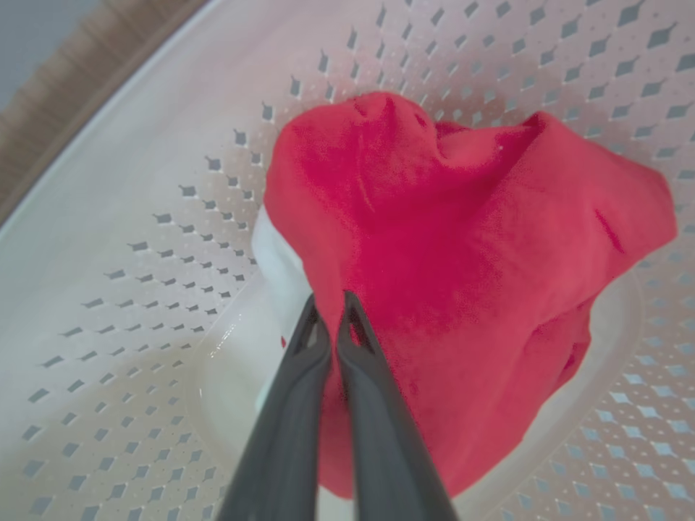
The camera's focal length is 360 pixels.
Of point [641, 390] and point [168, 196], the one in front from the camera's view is point [168, 196].
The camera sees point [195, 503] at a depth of 189 millimeters.
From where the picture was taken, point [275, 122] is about 128 millimeters away.
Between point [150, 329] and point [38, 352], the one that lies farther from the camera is point [150, 329].
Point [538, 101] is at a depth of 144 millimeters.
